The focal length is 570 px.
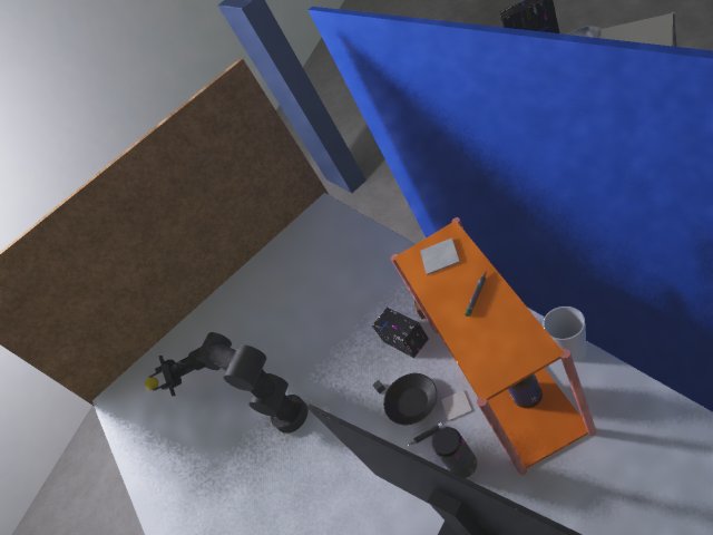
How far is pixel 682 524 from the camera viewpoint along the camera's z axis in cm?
103.9

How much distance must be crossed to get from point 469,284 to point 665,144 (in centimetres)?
47.7

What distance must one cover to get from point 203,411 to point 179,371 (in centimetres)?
14.7

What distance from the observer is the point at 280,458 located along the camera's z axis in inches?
59.51

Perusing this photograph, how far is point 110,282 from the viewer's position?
6.180ft

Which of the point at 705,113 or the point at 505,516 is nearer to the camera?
the point at 505,516

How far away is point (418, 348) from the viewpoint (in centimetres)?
153.2

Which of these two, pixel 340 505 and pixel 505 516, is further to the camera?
pixel 340 505

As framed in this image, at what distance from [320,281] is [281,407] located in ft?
1.68

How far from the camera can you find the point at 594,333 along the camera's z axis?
203.0cm

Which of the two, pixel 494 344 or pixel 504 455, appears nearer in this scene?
pixel 494 344

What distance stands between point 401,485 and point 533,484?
277 millimetres

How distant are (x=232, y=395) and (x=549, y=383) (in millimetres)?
928

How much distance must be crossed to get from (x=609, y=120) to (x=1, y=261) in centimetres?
166.1

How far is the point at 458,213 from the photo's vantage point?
218.0 centimetres

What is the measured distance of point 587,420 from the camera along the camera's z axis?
1.16 m

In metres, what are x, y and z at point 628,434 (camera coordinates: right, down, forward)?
(0.558, 0.341, 1.178)

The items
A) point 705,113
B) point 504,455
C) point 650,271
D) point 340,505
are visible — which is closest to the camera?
point 705,113

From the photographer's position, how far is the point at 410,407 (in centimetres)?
143.6

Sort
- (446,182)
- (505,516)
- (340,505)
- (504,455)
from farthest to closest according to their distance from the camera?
(446,182) → (340,505) → (504,455) → (505,516)

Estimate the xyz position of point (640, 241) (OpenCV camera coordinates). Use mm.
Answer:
(711, -66, 1442)

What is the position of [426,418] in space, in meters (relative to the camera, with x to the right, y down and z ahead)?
(0.170, 0.368, 1.402)

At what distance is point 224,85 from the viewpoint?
1840 mm
